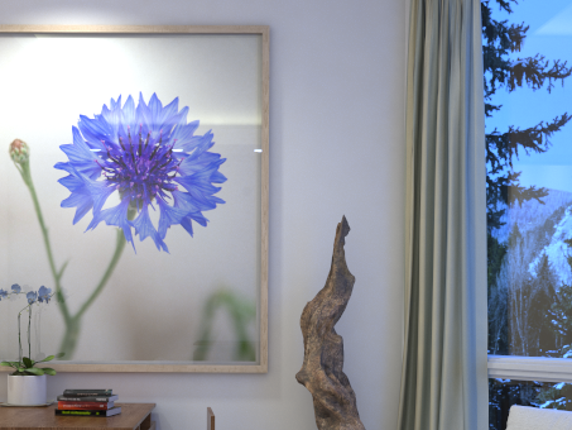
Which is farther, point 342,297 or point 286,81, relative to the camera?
point 286,81

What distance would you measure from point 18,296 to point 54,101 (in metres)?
0.84

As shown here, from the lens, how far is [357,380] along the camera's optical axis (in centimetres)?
474

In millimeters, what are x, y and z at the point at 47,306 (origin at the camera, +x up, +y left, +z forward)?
(-388, 1016, 4716)

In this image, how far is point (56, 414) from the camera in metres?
4.17

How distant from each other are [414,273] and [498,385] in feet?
1.94

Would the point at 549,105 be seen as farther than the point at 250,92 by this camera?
No

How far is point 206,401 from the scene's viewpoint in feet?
15.5

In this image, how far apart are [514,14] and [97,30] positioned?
1713mm

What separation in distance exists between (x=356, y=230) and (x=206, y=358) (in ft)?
2.75

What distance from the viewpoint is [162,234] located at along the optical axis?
15.6 feet

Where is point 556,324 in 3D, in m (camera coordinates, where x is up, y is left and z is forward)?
(-0.43, -1.05, 4.37)

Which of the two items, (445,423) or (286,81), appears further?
(286,81)

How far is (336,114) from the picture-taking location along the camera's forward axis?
4.82m

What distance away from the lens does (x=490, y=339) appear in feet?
15.0

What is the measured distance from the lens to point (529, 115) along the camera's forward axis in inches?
178

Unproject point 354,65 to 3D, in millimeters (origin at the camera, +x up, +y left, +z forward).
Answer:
(627, -286, 4838)

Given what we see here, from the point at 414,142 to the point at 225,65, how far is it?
0.86m

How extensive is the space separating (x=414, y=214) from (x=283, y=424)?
1044mm

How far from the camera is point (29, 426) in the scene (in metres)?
3.80

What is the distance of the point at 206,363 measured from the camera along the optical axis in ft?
15.5
